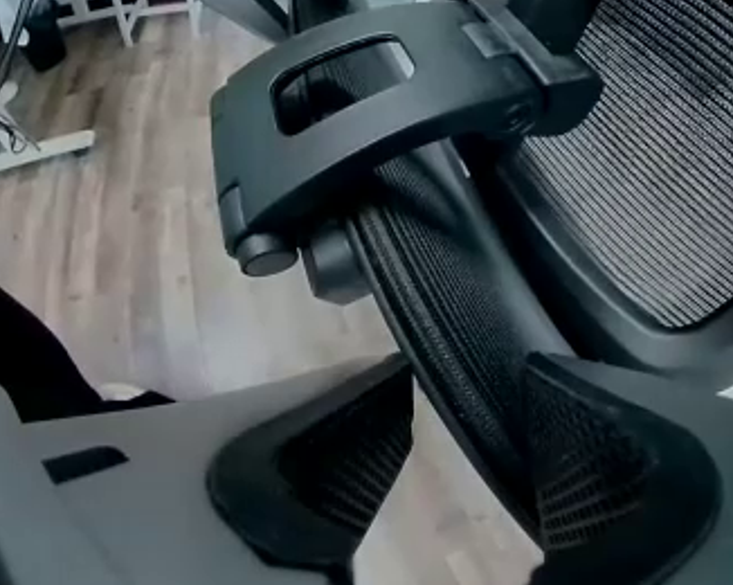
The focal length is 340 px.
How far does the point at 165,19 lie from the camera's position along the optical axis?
1.248m

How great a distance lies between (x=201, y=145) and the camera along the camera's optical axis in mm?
1069

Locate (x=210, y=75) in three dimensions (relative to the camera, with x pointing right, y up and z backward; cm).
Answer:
(-67.0, 78.9, -116.4)

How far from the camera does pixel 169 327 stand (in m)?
0.903

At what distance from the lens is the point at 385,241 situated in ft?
0.374

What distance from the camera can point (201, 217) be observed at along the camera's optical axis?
997 millimetres

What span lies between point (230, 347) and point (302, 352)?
18.0 centimetres

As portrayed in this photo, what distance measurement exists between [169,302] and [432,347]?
0.971m

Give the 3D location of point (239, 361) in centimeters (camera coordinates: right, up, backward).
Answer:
(-31.8, -17.8, -90.4)

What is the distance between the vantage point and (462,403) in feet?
0.364

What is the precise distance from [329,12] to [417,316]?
0.168 meters

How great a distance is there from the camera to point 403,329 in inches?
4.51

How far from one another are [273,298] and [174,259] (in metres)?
0.301

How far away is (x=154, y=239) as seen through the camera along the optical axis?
963mm

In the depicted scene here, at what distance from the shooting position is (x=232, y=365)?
35.46 inches

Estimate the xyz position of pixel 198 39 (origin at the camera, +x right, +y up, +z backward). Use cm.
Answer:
(-81.7, 101.8, -122.0)
